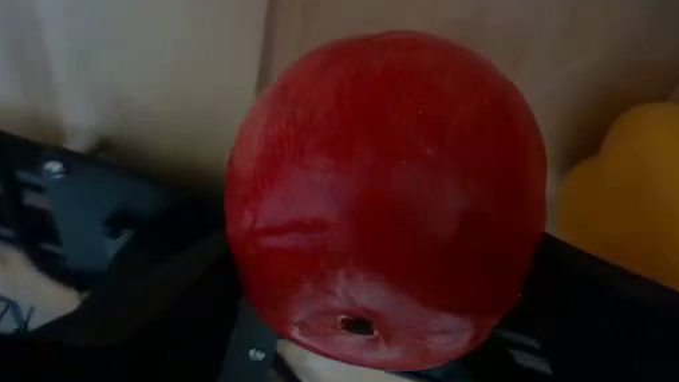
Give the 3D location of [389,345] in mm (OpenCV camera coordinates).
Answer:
(10, 32, 90)

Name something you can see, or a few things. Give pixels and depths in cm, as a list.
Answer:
- red apple (381, 200): 7.8 cm

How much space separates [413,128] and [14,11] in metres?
0.18

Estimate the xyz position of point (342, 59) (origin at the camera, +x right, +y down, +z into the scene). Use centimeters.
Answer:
(0.1, -2.5, 8.2)

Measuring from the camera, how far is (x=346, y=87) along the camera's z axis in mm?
79

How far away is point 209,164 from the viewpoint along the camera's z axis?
0.663 ft

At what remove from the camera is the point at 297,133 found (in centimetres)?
8.0

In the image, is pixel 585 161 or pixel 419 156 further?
pixel 585 161

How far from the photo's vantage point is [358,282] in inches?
3.22

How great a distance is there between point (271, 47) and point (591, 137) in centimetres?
11.9

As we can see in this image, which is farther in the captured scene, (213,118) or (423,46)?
(213,118)

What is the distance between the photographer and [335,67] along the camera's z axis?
8.2cm

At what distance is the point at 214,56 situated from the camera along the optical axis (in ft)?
0.53

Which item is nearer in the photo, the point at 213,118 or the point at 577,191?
the point at 577,191

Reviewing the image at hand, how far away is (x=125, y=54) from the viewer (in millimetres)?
171

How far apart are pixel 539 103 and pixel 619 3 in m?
0.04

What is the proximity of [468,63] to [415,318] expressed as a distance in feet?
0.17

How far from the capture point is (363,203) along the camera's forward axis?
0.258ft
